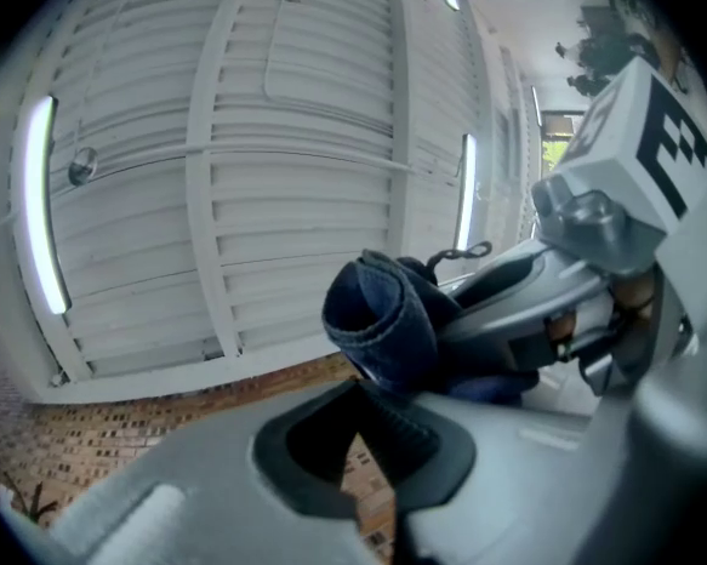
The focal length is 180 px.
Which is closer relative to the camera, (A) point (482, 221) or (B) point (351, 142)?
(B) point (351, 142)

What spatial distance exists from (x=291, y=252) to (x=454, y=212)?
1.869 meters

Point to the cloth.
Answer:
[383, 318]

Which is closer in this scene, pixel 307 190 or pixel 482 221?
pixel 307 190

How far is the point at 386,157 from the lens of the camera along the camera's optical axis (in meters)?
1.320

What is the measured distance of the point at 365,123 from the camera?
1139 millimetres

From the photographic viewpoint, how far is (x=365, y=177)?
1.300 metres

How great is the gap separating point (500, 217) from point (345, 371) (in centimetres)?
354.7

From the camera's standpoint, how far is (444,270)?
221.1 cm

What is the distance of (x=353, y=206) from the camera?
1335 mm

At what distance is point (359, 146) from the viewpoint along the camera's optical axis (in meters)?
1.187

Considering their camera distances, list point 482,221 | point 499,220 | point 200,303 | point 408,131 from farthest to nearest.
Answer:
point 499,220, point 482,221, point 408,131, point 200,303

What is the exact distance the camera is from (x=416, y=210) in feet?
5.340

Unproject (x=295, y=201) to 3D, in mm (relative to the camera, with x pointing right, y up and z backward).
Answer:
(-375, 529, -1115)

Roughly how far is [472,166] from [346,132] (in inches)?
43.15

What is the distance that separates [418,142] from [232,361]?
2284mm

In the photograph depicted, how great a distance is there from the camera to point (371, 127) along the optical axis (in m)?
1.176

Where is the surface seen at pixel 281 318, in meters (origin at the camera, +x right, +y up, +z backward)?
(-0.544, -0.270, -1.319)
